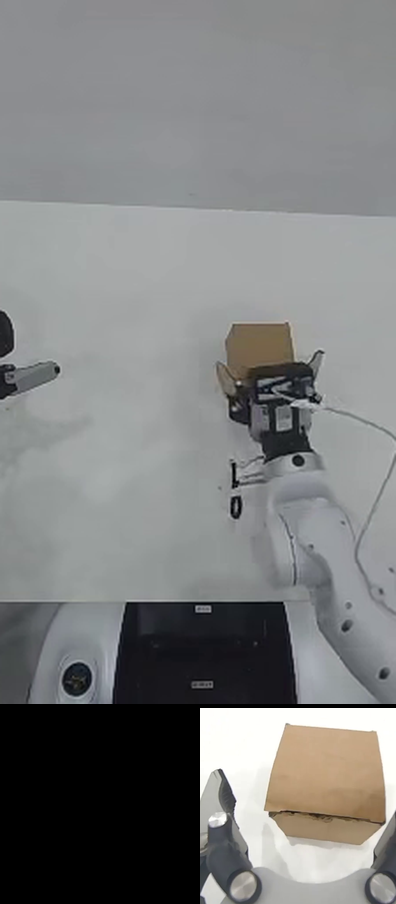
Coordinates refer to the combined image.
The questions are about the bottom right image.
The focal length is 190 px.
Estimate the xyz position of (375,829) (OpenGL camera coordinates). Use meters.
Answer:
(0.057, -0.019, -0.141)

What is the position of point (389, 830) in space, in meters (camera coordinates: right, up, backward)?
(0.040, -0.012, -0.083)

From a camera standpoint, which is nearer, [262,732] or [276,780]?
[276,780]

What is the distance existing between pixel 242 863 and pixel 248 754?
20.0 centimetres

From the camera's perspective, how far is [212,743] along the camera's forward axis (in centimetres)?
26.1

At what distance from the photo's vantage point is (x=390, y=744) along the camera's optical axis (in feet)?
0.76

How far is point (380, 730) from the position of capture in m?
0.24

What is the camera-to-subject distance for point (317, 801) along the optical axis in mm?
132

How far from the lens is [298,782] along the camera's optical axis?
0.14m

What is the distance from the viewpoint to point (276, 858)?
0.21 meters

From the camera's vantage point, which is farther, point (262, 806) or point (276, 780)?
point (262, 806)

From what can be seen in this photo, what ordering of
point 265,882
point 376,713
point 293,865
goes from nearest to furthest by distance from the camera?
point 265,882
point 293,865
point 376,713

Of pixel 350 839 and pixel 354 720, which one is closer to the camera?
pixel 350 839

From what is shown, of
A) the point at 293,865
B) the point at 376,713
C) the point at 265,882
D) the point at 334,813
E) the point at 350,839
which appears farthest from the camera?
the point at 376,713

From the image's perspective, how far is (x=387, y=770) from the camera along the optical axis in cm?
22.2

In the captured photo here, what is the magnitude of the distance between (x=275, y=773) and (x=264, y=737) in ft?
0.46

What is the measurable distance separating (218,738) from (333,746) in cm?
19.2

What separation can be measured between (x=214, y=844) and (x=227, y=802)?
0.04 m

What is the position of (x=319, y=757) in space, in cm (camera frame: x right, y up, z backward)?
(1.5, 3.7, -14.2)

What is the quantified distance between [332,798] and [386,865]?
6.8 cm

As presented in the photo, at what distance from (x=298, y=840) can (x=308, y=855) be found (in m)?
0.02

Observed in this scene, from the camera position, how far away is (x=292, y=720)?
26.1cm

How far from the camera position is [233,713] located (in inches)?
10.91
